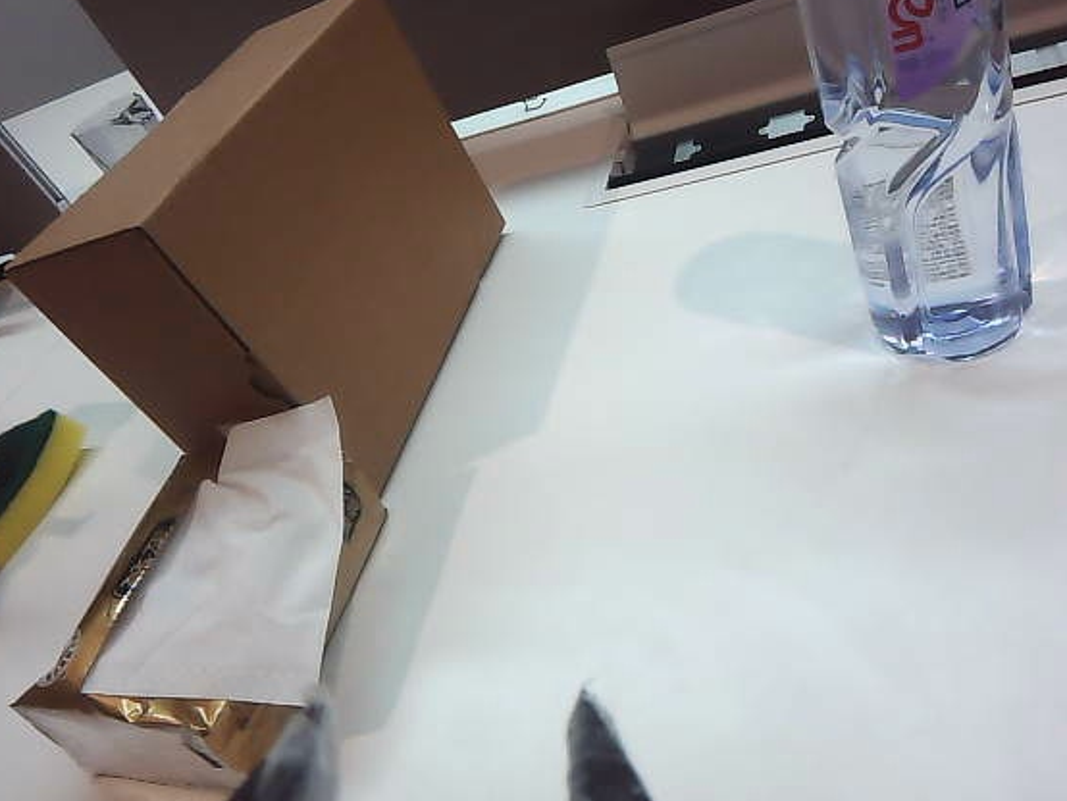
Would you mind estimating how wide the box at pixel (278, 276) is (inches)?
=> Around 9.4 in.
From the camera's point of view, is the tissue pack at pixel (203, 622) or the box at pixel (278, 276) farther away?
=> The box.
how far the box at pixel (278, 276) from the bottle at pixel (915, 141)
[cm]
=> Around 26.3 cm.
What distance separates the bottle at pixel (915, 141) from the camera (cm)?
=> Around 29.7 cm.
